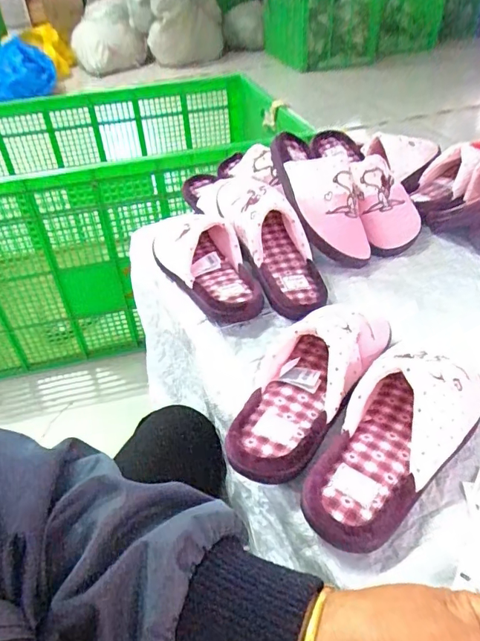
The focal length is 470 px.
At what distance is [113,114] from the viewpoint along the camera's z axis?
58.37 inches

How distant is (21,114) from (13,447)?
1298 mm

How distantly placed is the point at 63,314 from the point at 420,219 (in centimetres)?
86.9

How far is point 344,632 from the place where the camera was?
224 millimetres

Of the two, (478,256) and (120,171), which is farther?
(120,171)

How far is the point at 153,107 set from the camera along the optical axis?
1.664 metres

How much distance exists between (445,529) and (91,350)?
1070 millimetres

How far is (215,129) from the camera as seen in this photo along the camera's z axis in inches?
68.10

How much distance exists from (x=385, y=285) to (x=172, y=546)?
1.517 feet

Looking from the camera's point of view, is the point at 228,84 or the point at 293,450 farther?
the point at 228,84

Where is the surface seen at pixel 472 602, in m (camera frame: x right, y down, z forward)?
(0.116, 0.140, 0.236)

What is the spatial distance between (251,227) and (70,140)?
1118mm

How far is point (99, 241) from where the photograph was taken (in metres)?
1.122

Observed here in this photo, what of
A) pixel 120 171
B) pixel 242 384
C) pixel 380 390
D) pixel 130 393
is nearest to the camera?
pixel 380 390

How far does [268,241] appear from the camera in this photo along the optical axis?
634 mm

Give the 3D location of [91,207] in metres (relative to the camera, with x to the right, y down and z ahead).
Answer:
(-0.329, -0.250, 1.051)

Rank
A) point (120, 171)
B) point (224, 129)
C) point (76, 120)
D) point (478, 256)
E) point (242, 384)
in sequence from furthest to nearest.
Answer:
1. point (224, 129)
2. point (76, 120)
3. point (120, 171)
4. point (478, 256)
5. point (242, 384)

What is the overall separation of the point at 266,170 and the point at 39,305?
677mm

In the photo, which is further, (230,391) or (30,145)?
(30,145)

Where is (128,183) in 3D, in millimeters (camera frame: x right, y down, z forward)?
(-241, -295, 1020)

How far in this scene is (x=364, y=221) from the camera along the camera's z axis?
2.188 feet

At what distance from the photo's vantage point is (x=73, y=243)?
1.094 meters

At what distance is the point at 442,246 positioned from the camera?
0.693 meters
